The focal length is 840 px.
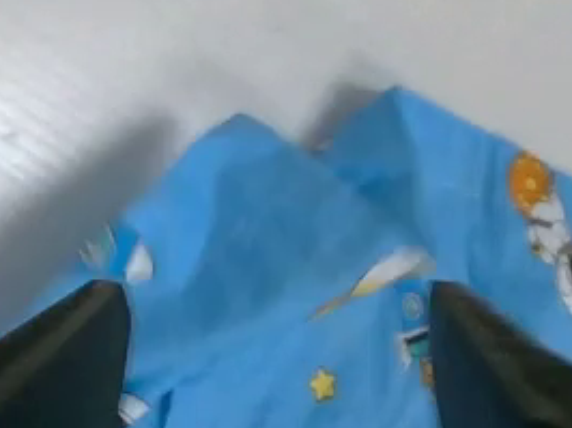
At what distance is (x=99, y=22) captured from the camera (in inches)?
9.65

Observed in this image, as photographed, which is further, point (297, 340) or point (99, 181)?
point (297, 340)

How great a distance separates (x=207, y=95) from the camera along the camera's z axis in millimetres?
271

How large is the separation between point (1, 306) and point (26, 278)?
0.034 ft

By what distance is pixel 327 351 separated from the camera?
0.312 meters

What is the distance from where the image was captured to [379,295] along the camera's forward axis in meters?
0.328

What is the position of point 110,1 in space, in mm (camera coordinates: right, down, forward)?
(-51, -62, 247)

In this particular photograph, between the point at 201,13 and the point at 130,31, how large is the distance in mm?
27

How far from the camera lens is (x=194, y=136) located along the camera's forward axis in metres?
0.269

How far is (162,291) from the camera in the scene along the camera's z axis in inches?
10.26

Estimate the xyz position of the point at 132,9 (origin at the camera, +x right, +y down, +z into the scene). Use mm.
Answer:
(-46, -61, 251)

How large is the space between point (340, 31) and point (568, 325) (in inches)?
8.12

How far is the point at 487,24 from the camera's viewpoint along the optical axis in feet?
1.195

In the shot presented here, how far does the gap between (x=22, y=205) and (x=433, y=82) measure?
18.0 centimetres

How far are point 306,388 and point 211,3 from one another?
139mm

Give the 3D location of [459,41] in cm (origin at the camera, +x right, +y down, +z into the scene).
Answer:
(7.3, -7.3, 35.2)

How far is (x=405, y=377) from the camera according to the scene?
0.340m

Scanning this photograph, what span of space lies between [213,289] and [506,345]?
0.164 m

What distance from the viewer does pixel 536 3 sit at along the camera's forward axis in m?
0.388
